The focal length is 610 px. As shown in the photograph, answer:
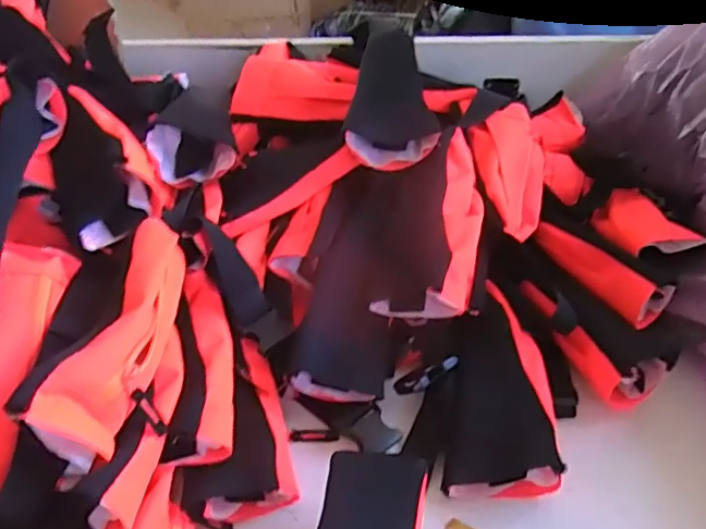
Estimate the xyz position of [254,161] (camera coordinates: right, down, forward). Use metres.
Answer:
(-0.119, -0.125, 0.747)

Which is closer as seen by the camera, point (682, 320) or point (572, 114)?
point (682, 320)

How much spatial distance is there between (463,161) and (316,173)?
0.163m

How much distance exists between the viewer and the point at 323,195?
0.686m

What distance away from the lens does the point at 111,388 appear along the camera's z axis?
18.01 inches

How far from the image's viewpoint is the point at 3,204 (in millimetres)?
523

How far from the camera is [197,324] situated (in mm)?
577

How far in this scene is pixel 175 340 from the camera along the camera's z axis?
1.814ft

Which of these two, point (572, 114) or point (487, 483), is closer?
point (487, 483)

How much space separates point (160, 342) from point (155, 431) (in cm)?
8.0

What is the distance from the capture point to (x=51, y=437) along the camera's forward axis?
1.412ft

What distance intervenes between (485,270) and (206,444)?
31.9cm

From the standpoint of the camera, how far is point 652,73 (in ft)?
2.551

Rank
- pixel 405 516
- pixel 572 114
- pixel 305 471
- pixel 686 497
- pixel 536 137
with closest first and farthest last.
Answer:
1. pixel 405 516
2. pixel 686 497
3. pixel 305 471
4. pixel 536 137
5. pixel 572 114

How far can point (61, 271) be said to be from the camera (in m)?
0.548

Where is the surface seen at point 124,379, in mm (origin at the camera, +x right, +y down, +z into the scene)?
(-170, 86, 463)

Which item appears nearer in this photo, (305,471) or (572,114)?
(305,471)

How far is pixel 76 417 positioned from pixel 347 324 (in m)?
0.262

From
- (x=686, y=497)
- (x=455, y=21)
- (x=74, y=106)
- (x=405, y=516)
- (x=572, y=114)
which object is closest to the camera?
(x=405, y=516)

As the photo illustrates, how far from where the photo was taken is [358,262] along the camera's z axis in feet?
2.113

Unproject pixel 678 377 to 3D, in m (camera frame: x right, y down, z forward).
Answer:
(0.306, 0.106, 0.570)

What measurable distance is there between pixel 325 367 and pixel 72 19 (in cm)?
61.9

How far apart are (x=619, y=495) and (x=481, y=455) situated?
0.119 m
